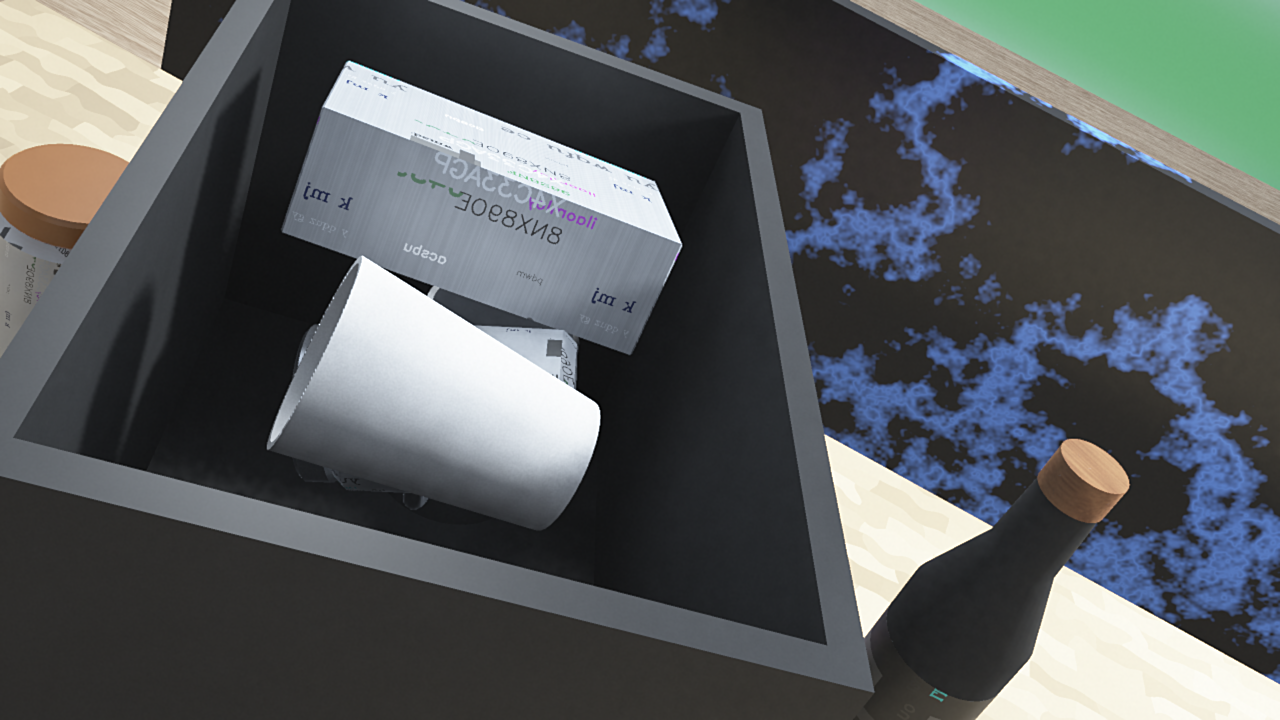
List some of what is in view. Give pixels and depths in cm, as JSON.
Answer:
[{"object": "box", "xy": [483, 210], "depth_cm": 51.2}]

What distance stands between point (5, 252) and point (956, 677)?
0.45 m

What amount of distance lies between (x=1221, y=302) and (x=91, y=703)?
824 millimetres

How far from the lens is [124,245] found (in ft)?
1.27

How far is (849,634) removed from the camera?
0.38 meters

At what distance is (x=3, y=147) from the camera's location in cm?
75.1

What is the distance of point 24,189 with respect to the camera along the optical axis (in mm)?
531

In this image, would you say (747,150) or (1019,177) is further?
(1019,177)

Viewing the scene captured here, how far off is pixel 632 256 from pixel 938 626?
20.3 cm

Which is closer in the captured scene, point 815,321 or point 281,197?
point 281,197

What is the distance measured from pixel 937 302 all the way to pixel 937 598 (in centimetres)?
50.2

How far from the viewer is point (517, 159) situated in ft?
1.77

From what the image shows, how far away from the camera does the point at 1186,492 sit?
0.99 m

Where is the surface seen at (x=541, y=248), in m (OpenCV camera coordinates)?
(-0.042, -0.047, 0.522)

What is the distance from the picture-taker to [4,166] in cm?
53.8

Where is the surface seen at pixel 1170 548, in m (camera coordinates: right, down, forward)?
(0.443, 0.157, 1.024)

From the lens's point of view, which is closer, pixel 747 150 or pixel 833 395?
pixel 747 150

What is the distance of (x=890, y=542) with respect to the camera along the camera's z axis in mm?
782
